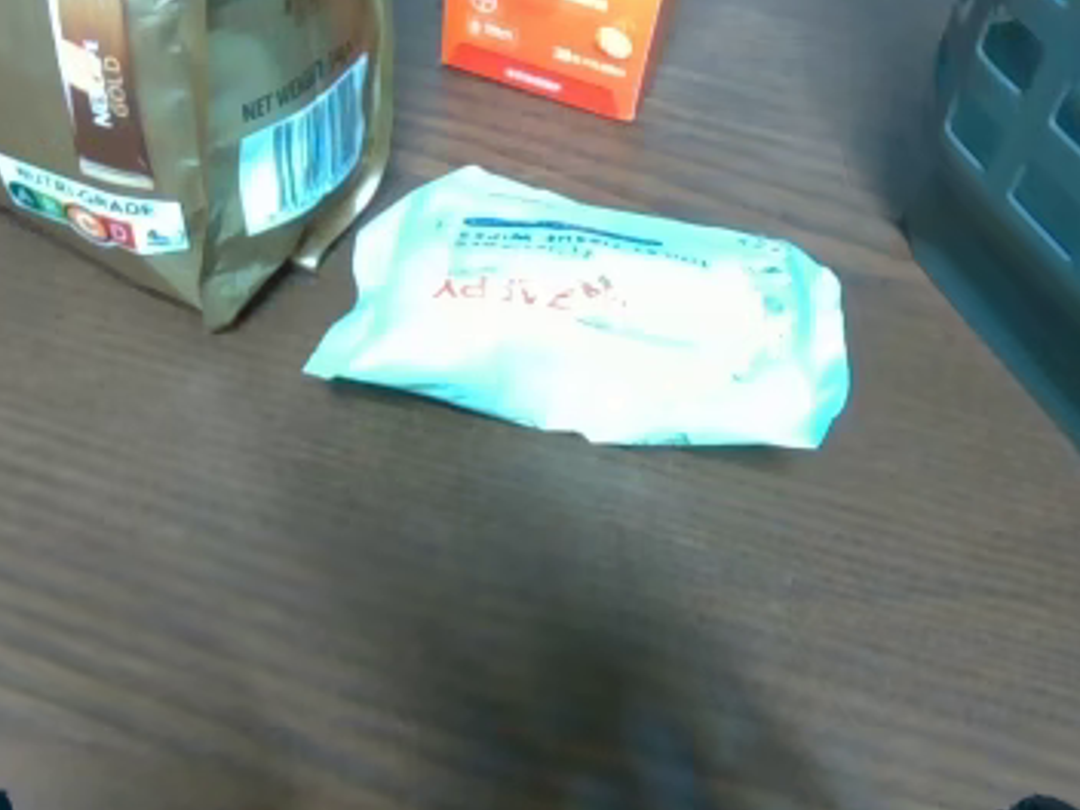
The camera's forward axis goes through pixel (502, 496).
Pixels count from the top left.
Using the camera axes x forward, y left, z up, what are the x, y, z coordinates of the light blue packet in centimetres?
(23.4, -2.6, 4.0)
